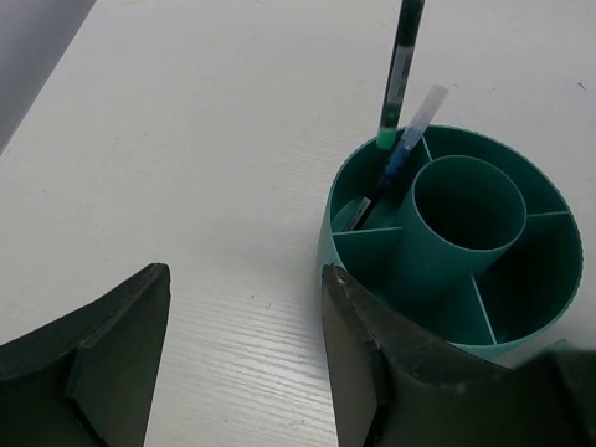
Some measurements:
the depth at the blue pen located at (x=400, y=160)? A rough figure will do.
0.32m from the camera.
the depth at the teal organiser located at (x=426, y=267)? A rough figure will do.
0.28m from the camera.
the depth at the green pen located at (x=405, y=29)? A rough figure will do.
0.22m from the camera.
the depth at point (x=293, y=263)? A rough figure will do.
0.38m from the camera.
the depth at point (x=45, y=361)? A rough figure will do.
0.07m from the camera.
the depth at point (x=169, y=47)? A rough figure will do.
0.48m from the camera.
